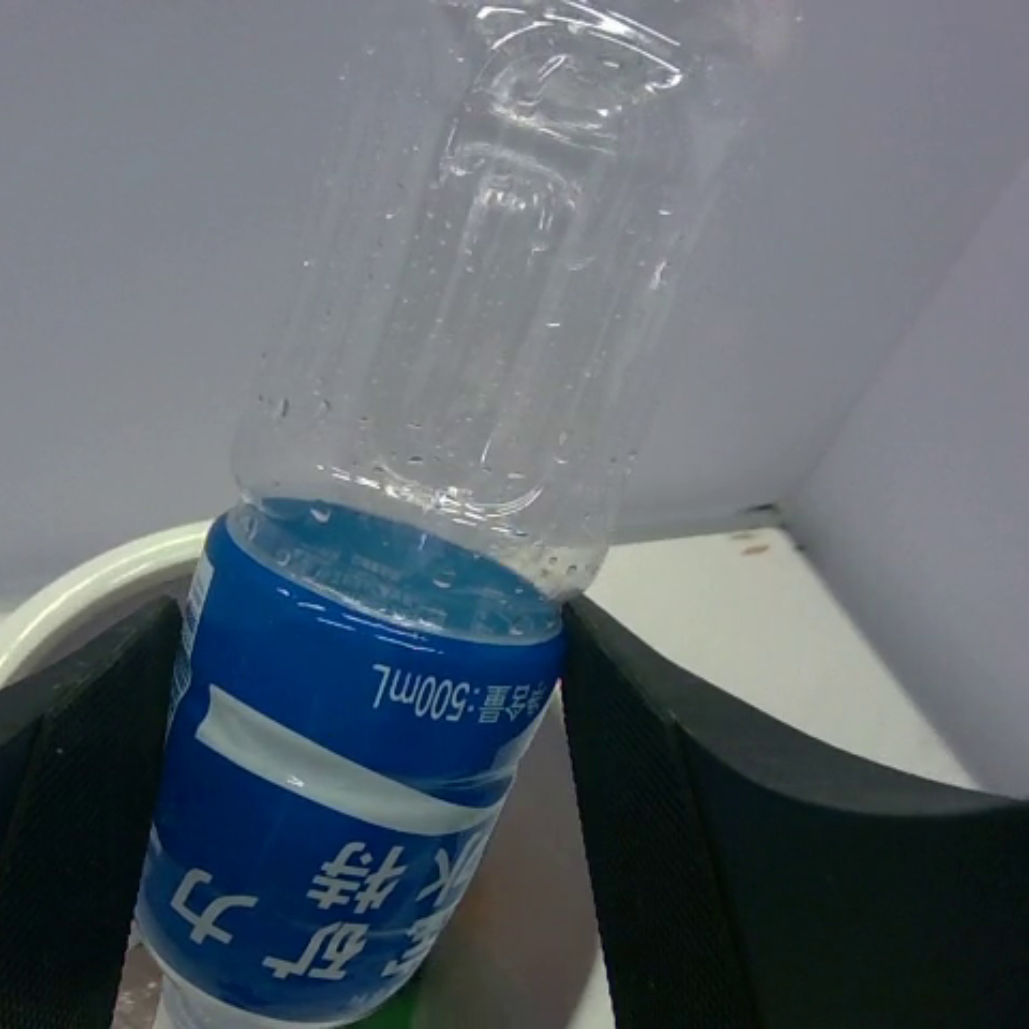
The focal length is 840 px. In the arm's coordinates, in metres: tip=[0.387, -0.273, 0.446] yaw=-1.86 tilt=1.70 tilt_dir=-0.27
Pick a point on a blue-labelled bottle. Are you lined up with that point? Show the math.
Blue-labelled bottle: at (369, 734)
Spot straight below the gripper: (364, 659)
Offset right in the image ≈ -0.001 m
Offset up in the image ≈ -0.029 m
Image right, in the arm's axes = (cos(yaw), sin(yaw)) = (cos(-1.86), sin(-1.86)) = (-0.285, -0.958)
Image up, in the arm's axes = (-sin(yaw), cos(yaw)) = (0.958, -0.285)
Move = offset right · image right + offset up · image up = -0.001 · (-0.285, -0.958) + (-0.029) · (0.958, -0.285) = (-0.027, 0.009) m
New position = tip + move = (0.387, -0.273) + (-0.027, 0.009) = (0.360, -0.264) m
Distance to move = √((-0.027)² + 0.009²) = 0.028 m
Lined up (within 0.02 m)? 0.028 ≥ 0.02, so no
